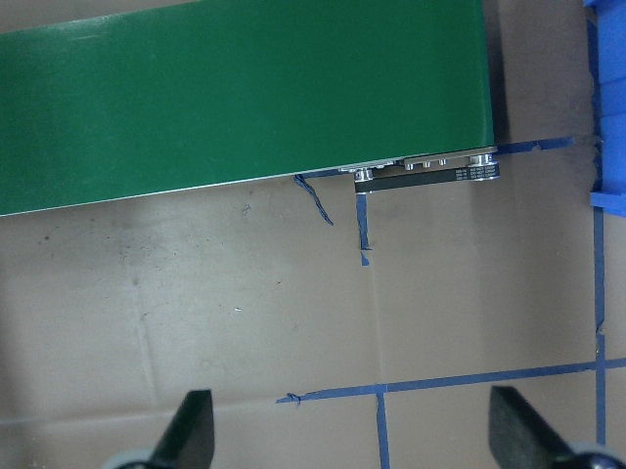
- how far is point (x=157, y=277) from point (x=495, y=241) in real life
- 353 millimeters
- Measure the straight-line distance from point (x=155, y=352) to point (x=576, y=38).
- 533 millimeters
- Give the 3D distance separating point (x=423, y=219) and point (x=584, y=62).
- 216 millimeters
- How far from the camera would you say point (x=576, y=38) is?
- 436 millimeters
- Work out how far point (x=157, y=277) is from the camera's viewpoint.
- 480 millimeters
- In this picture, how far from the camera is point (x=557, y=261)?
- 470 millimeters
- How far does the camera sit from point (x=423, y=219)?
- 466 millimeters
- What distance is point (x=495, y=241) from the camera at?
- 468 millimeters
